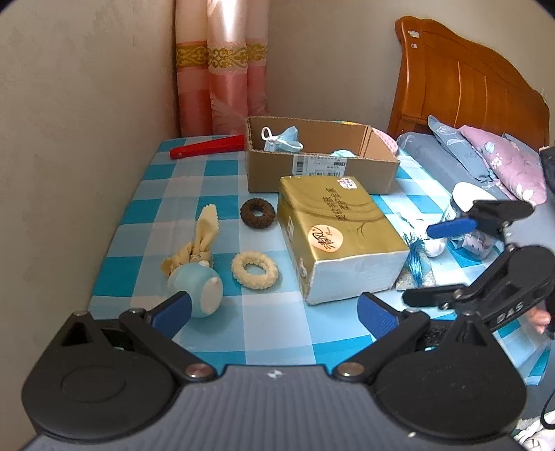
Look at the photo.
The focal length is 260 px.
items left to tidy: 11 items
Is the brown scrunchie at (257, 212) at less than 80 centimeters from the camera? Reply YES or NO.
YES
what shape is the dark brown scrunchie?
a round ring
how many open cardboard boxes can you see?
just one
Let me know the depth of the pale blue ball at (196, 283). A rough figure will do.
It's about 19 centimeters away.
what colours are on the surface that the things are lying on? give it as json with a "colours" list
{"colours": ["blue", "white"]}
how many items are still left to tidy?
there are 11 items left to tidy.
